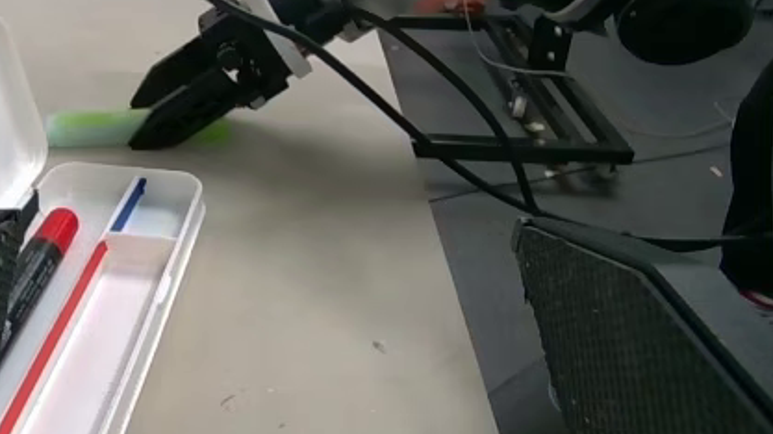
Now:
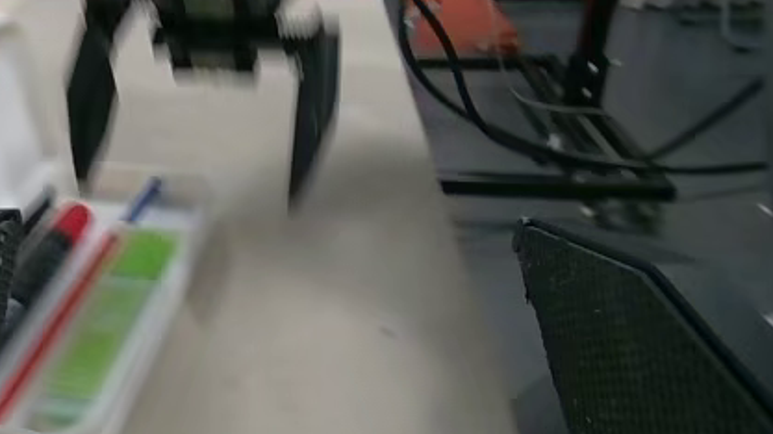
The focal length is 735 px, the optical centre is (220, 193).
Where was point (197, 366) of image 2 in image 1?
[193, 383]
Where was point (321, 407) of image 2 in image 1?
[318, 425]
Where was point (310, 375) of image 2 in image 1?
[306, 391]
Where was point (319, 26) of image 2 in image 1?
moved
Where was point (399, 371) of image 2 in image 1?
[393, 386]
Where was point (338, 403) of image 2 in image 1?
[335, 421]
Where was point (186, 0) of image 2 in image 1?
moved
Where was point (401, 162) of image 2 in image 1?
[386, 156]
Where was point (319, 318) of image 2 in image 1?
[312, 328]
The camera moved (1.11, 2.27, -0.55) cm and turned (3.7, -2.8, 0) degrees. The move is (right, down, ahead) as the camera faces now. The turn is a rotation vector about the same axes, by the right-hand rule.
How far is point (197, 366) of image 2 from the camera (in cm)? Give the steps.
Match in image 1: (193, 383)
Lens distortion: small
With the camera's turn undone = (193, 383) rotated by (-3.7, 2.8, 0) degrees = (229, 434)
Shift in y = 434 − 366 = 68 px
Pixels from centre = 434 − 193 = 241 px
Depth = (focal length × move down − pixels from centre × move ahead) ÷ shift = (735 × 2.27 − 241 × (-0.55)) ÷ 68 = (1668.45 − (-132.55)) ÷ 68 = 1801 ÷ 68 = 26.5 cm
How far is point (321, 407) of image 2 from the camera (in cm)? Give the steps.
Match in image 1: (318, 425)
Lens distortion: small
With the camera's turn undone = (318, 425) rotated by (-3.7, 2.8, 0) degrees = (358, 480)
Shift in y = 480 − 407 = 73 px
Pixels from centre = 480 − 193 = 287 px
Depth = (focal length × move down − pixels from centre × move ahead) ÷ shift = (735 × 2.27 − 287 × (-0.55)) ÷ 73 = (1668.45 − (-157.85)) ÷ 73 = 1826.3 ÷ 73 = 25.0 cm
